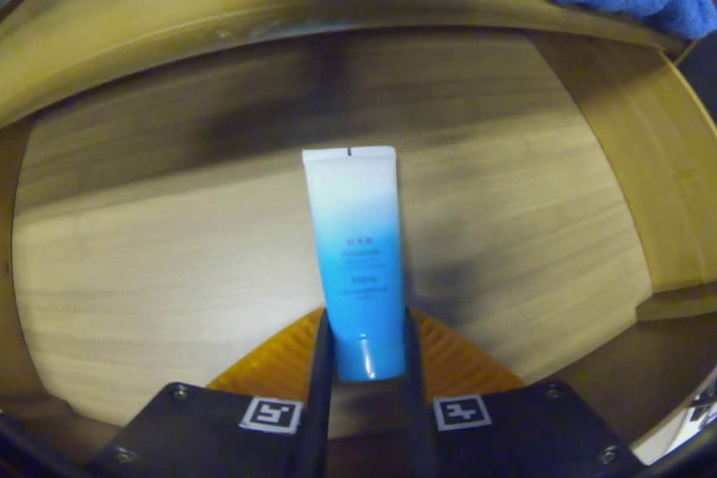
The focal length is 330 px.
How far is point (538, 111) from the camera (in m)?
0.220
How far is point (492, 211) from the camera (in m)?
0.185
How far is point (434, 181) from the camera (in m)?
0.189
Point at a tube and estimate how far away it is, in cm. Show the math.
Location: (356, 304)
Edges: (320, 266), (400, 261)
Span in pixels = sqrt((400 - 320)^2 + (266 - 261)^2) = 80 px
True span ≈ 3.3 cm
Depth = focal length * true span / span in pixels = 330 * 3.3 / 80 = 13.6 cm
